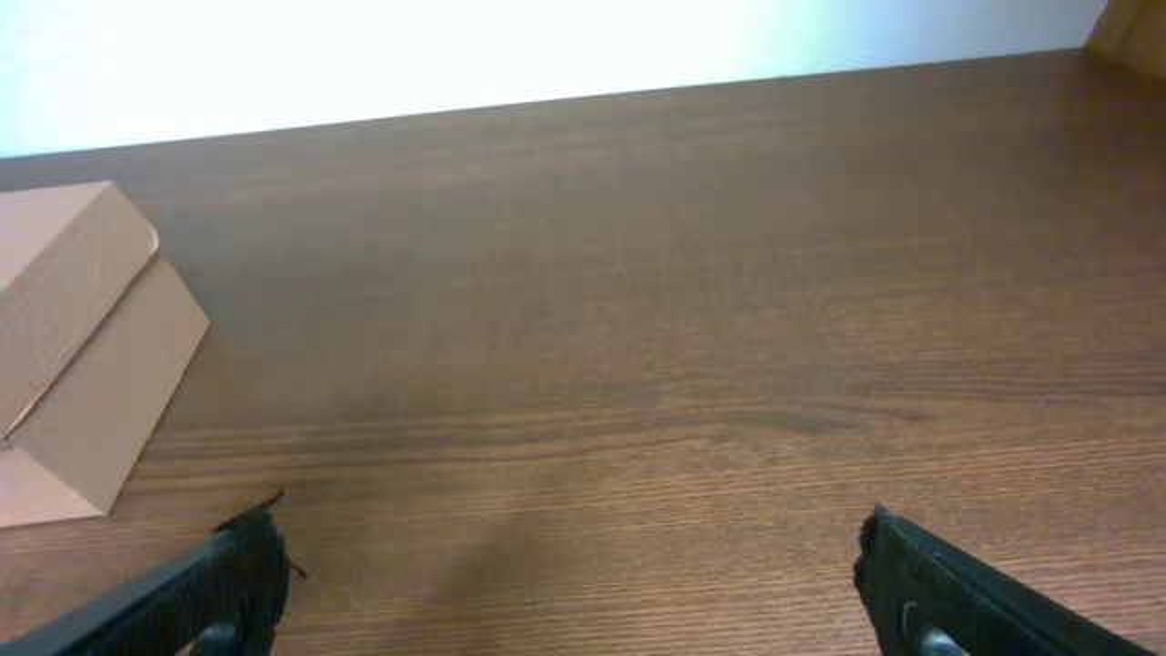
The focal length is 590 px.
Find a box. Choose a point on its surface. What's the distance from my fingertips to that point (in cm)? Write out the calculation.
Where the fingertips would meet: at (576, 543), depth ≈ 9.5 cm
Box: at (102, 319), depth ≈ 27.9 cm
Ahead = object depth - fingertip depth = 27.9 - 9.5 = 18.4 cm
Right of the fingertips ≈ -22.6 cm
Down from the fingertips ≈ -3.8 cm
Straight-line distance = √(ahead² + right² + down²) = √(18.4² + (-22.6)² + (-3.8)²) = 29.4 cm
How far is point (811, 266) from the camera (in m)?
0.37
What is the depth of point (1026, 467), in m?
0.26
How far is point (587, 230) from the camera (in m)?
0.41
